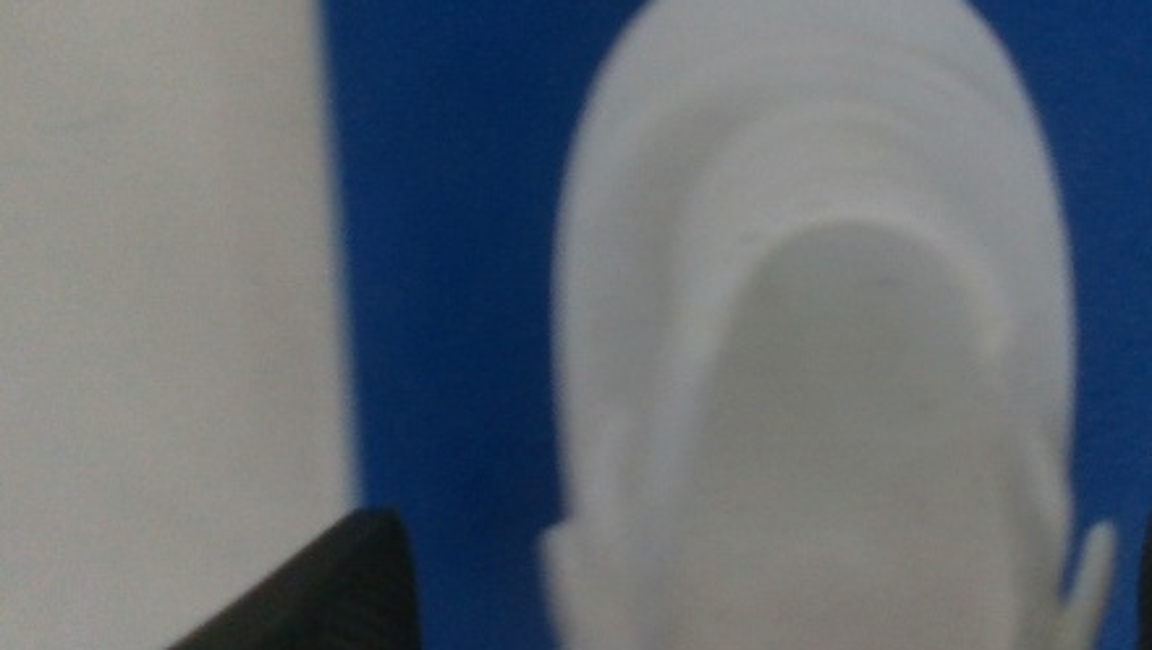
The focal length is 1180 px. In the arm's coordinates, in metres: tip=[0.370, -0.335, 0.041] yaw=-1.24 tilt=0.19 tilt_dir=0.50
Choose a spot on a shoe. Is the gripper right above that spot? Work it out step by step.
Shoe: at (815, 355)
Going straight down, the gripper lands at: (784, 519)
Gap right in the picture ≈ 0.005 m
Gap up in the picture ≈ 0.020 m
Picture right, in the arm's axes = (cos(yaw), sin(yaw)) = (cos(-1.24), sin(-1.24)) = (0.325, -0.946)
Picture up, in the arm's axes = (-sin(yaw), cos(yaw)) = (0.946, 0.325)
Move = gap right · picture right + gap up · picture up = 0.005 · (0.325, -0.946) + 0.020 · (0.946, 0.325) = (0.021, 0.002) m
Goal = tip + move = (0.370, -0.335) + (0.021, 0.002) = (0.391, -0.333) m
Length of the move = √(0.021² + 0.002²) = 0.021 m
Lined up (within 0.02 m)? 0.021 ≥ 0.02, so no
